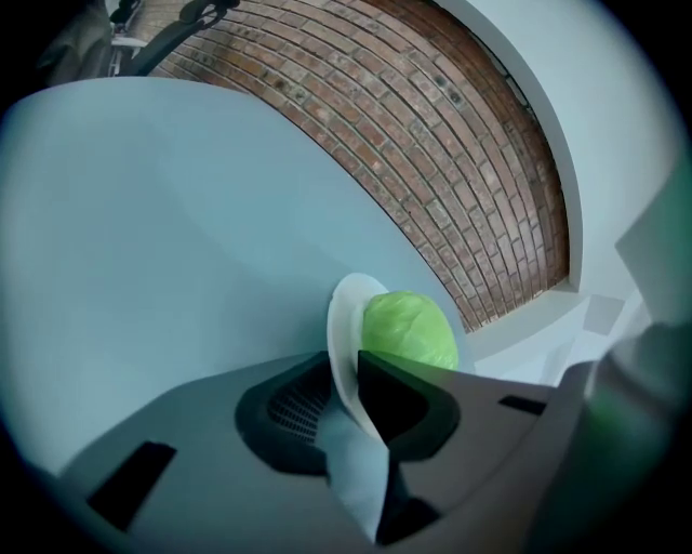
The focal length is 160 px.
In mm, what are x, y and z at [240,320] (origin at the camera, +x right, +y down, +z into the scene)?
(-62, 27, 85)

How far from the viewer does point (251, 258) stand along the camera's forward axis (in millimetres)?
111

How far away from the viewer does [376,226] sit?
0.380m

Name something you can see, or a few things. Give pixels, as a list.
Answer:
- cabbage [409,330]
- plate [344,314]

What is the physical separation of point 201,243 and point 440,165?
62.1 cm

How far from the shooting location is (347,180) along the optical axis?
43.7 cm

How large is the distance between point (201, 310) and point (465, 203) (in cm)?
69.6

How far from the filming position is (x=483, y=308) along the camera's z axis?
0.713 meters

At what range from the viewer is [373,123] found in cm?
39.3

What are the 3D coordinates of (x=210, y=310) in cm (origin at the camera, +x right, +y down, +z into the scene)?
(-7.6, 2.0, 7.5)

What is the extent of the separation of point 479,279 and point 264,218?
0.847 m

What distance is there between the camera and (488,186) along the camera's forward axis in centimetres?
41.7

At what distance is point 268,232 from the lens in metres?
0.136

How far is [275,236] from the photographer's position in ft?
0.456

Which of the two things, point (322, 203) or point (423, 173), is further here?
point (423, 173)

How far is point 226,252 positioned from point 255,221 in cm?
4.6

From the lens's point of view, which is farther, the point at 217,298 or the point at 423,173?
the point at 423,173
